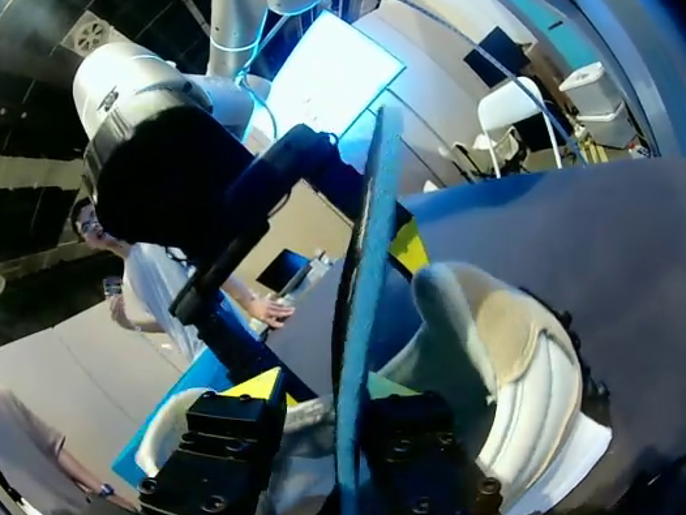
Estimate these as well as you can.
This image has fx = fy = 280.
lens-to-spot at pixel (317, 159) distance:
14 cm
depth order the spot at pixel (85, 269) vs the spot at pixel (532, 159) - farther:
the spot at pixel (85, 269)
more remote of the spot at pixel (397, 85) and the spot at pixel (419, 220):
the spot at pixel (397, 85)
